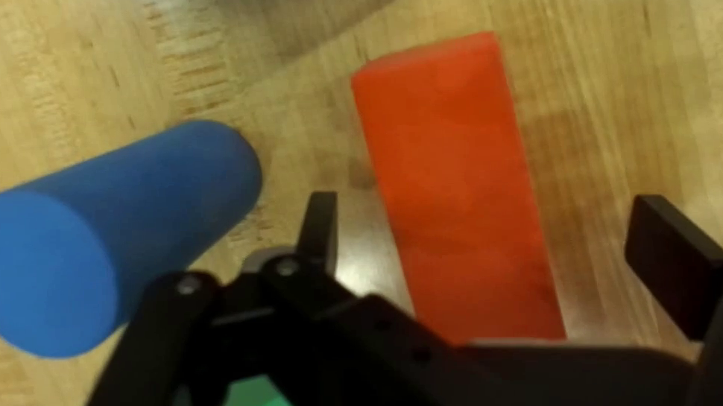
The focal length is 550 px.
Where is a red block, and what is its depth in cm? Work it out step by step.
Location: (457, 181)
Edges: (387, 217), (531, 183)
Size in the image = √((531 - 387)² + (217 - 183)²) = 148 px
Actual size ≈ 3.6 cm
Depth = focal length · actual size / size in the image = 550 · 3.6 / 148 = 13.4 cm
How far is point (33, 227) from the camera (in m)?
0.11
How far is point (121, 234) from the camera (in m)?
0.11
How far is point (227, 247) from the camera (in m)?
0.20
